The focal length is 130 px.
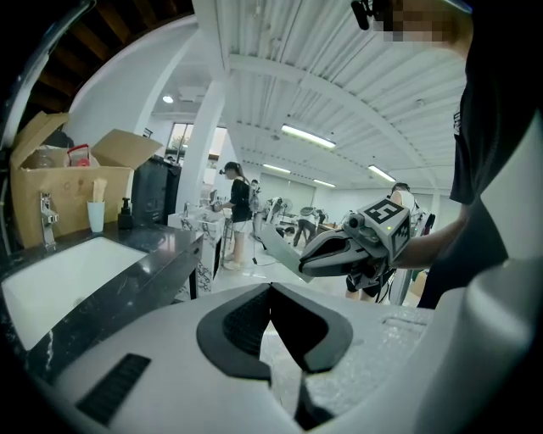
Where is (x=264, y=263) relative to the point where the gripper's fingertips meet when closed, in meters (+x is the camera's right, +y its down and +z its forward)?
(-0.133, 0.799, 2.226)

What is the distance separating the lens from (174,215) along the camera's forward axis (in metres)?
0.972

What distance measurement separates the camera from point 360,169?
137.61 inches

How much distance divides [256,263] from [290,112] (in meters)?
2.938

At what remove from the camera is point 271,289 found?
0.098 m

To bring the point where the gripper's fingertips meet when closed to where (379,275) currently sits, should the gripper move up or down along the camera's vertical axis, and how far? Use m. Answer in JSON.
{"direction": "down", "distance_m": 0.042}

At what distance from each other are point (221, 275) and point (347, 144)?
12.253 feet

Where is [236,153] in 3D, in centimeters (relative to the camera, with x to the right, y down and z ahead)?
(-123.1, -228.9, 420.4)

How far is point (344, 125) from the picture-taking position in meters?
1.971

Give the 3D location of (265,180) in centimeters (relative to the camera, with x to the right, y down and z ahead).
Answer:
(-20.7, -132.7, 447.3)

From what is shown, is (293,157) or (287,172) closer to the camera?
(293,157)

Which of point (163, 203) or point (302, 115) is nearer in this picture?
point (163, 203)

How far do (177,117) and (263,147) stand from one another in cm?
344.5

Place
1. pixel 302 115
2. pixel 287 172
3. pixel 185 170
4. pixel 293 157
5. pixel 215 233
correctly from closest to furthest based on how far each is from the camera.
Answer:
pixel 215 233
pixel 185 170
pixel 302 115
pixel 293 157
pixel 287 172

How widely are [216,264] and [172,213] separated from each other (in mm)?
926

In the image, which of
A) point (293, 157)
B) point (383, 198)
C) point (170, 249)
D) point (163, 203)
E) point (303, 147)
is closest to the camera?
point (383, 198)

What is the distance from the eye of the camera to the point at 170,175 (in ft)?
4.480

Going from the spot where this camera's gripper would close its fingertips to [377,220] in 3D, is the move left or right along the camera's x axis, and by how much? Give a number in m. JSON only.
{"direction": "right", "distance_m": 0.161}

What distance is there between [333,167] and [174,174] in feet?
14.349

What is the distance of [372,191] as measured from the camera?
3.826m

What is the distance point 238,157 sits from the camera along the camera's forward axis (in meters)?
4.347

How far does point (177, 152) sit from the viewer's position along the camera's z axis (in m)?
3.915

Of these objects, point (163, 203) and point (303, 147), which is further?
point (303, 147)

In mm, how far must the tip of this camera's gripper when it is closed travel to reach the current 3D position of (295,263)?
95

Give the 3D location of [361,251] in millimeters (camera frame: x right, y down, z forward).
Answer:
(143, 53, 174)

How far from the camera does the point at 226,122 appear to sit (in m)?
2.625

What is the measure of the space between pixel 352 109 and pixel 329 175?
308.8cm
